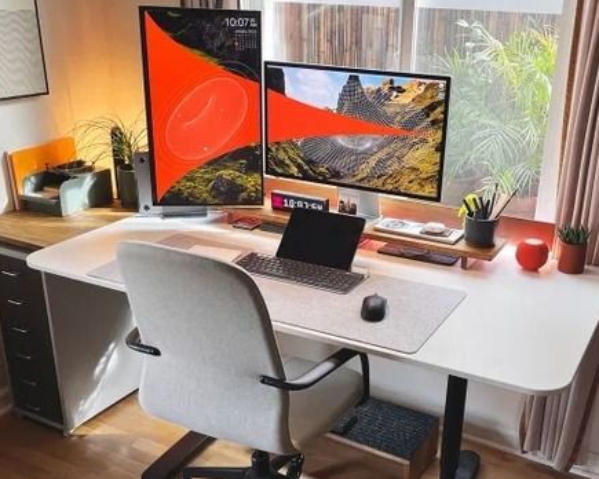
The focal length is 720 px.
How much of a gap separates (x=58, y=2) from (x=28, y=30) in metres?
0.20

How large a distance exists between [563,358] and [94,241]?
150 centimetres

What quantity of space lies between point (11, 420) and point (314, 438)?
56.8 inches

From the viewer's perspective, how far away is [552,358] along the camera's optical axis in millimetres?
1620

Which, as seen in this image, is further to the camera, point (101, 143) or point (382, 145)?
point (101, 143)

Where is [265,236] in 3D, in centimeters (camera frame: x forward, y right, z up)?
(242, -12, 1)

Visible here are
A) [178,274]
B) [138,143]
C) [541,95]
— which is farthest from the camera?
[138,143]

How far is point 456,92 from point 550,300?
2.65 feet

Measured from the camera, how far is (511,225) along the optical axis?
7.61 ft

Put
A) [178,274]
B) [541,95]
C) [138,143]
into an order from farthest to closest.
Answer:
[138,143] → [541,95] → [178,274]

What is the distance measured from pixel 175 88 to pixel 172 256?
1020mm

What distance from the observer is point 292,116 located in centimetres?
236

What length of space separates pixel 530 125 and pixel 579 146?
0.24 metres

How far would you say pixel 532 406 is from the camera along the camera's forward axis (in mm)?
2328

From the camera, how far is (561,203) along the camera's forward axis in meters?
2.14

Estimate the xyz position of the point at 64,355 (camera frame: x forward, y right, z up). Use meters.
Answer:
(2.46, -0.80, -0.40)

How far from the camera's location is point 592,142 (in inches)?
80.1

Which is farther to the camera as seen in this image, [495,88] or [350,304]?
[495,88]

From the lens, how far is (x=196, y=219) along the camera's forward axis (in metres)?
2.57

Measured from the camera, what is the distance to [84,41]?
112 inches

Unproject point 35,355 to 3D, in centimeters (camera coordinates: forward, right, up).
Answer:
(251, -92, -41)

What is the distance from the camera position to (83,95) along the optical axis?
9.44 ft

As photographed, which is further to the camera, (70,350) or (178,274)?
(70,350)
